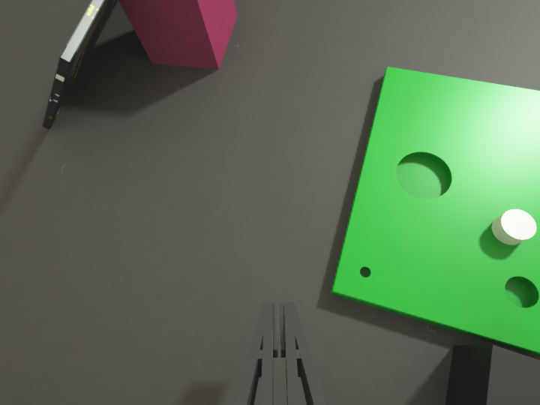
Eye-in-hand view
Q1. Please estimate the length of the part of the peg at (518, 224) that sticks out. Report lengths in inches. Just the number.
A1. 0.3

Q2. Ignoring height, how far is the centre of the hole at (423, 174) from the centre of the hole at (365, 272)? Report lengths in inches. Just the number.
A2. 2.4

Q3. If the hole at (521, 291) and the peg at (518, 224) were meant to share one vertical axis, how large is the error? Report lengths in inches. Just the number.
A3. 1.1

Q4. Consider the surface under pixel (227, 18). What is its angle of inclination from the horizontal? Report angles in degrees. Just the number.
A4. 90

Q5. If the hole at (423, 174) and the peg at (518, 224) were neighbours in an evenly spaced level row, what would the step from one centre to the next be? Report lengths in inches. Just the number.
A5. 1.8

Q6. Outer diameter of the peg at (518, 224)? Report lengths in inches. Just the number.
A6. 0.6

